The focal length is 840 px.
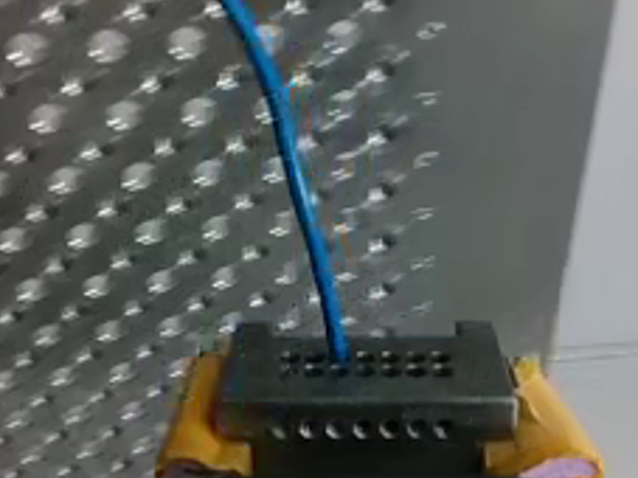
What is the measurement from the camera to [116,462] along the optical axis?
1.060ft

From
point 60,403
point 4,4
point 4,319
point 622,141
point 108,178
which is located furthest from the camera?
point 622,141

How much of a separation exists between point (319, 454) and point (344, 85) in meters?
0.134

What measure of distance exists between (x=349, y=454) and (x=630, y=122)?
97.2cm

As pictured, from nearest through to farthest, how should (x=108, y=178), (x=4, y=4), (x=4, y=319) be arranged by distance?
(x=4, y=4) < (x=108, y=178) < (x=4, y=319)

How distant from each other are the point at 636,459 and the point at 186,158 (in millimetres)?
1015

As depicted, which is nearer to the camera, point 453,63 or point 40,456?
point 453,63

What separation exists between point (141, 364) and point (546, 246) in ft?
0.466

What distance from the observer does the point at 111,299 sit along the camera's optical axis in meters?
0.273

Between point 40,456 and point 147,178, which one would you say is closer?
point 147,178

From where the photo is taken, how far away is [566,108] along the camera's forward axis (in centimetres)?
24.0

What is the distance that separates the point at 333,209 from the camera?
0.843 feet

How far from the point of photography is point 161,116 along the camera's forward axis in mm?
233

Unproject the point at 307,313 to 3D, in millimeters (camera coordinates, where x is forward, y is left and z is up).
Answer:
(283, 4, -25)

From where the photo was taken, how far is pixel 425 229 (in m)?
0.264

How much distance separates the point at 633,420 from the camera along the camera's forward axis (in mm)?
1148

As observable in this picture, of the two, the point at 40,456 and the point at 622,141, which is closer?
the point at 40,456

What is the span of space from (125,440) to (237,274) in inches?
3.59

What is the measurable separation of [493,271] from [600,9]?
0.090 m

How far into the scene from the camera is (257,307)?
0.279m

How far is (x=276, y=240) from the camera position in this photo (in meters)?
0.262

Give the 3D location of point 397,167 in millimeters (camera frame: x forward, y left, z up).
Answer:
(249, -23, 21)

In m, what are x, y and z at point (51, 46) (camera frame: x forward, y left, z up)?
(0.220, 0.068, 0.049)
